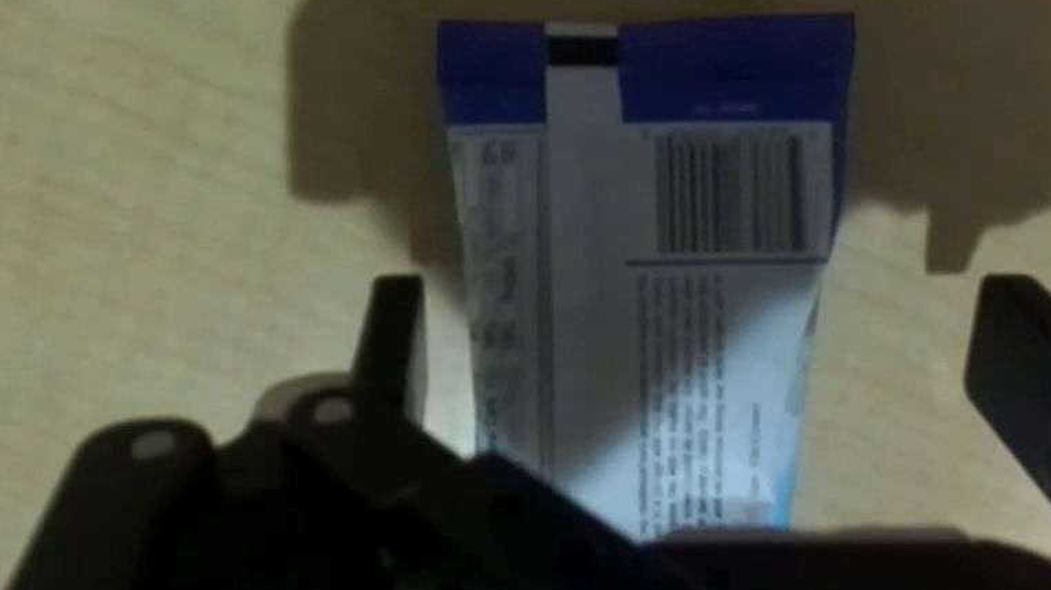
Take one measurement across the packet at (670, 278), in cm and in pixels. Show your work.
Real span ≈ 6.1 cm
Opposite edges: (466, 281), (822, 276)
Span in the image = √((822 − 466)² + (281 − 276)²) = 356 px
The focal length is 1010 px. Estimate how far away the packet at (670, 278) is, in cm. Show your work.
Depth = focal length × real span ÷ span in the image = 1010 × 6.1 ÷ 356 = 17.3 cm
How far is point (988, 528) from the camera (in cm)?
19.2
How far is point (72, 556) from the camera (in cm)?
9.2
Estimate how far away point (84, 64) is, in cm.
18.4
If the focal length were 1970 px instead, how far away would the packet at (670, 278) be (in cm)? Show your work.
Depth = focal length × real span ÷ span in the image = 1970 × 6.1 ÷ 356 = 33.8 cm
